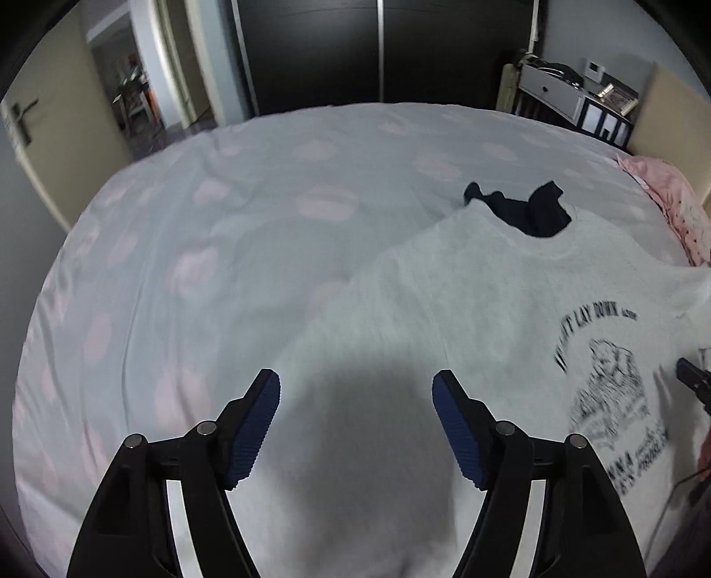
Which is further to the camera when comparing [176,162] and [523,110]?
[523,110]

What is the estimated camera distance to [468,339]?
20.5 centimetres

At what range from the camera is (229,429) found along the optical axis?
2.80 inches

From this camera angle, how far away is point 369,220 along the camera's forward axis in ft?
0.96

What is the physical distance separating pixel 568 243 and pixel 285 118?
578 millimetres

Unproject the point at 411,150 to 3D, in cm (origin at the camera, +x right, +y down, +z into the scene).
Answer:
(9.0, -23.9, 38.3)

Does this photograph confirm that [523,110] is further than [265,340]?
Yes

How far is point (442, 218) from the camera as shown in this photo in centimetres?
29.2

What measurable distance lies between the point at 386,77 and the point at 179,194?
1376 mm

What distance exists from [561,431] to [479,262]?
0.560 feet

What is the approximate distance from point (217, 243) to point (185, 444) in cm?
27.2

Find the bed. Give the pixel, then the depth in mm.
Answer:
(222, 222), 304 mm

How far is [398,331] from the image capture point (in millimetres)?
211

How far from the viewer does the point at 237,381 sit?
204mm

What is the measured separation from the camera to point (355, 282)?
8.73 inches

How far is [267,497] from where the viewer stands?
15.6 centimetres

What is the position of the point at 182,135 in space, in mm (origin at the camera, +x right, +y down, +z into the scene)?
(-1620, -1547, 1840)

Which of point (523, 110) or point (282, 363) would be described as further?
point (523, 110)
